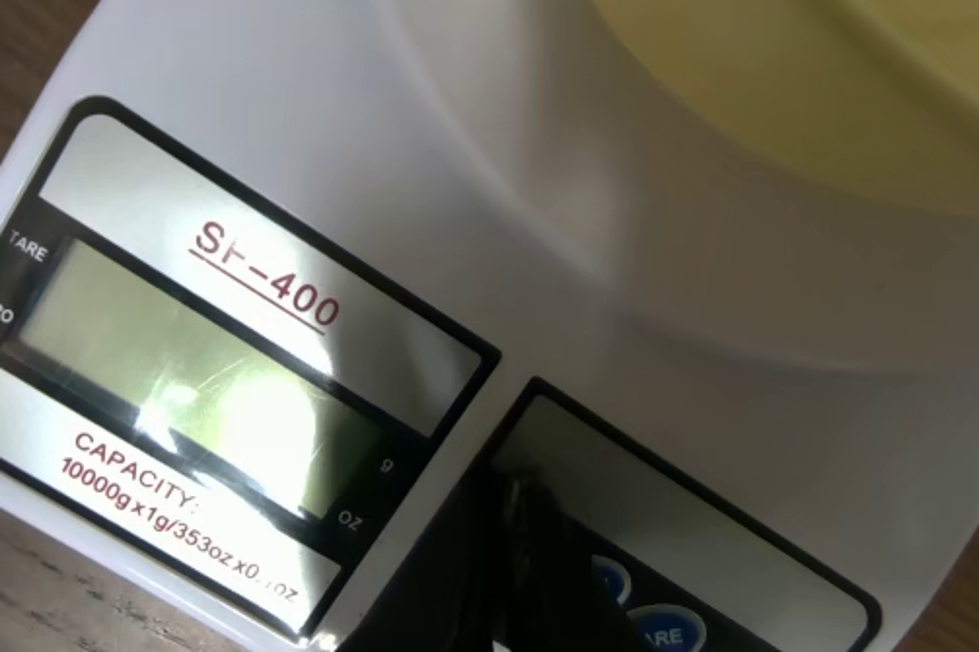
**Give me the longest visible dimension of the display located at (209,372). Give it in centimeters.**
5.1

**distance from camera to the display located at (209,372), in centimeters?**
9.0

